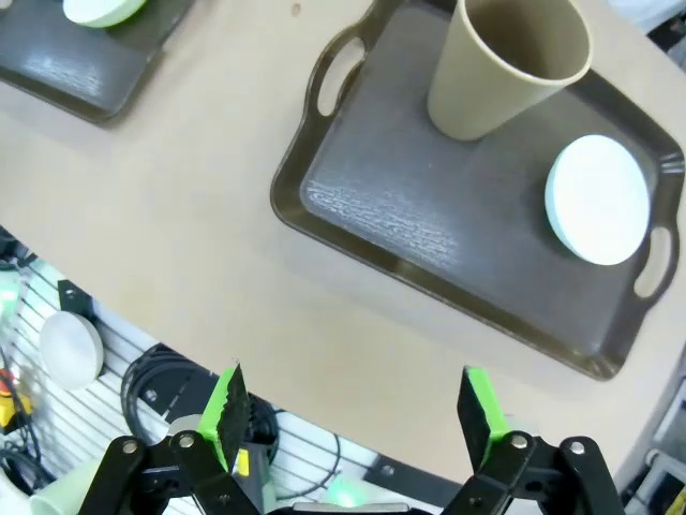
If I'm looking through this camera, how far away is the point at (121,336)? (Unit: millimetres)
Roughly 492 millimetres.
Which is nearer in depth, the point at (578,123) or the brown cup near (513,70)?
the brown cup near (513,70)
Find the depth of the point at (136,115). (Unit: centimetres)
About 33.9 centimetres from the camera.
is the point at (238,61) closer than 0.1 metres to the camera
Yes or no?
No
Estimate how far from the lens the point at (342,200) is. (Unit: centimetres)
The camera is 33.9 centimetres from the point at (342,200).
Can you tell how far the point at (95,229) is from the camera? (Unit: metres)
Looks like 0.345 metres.
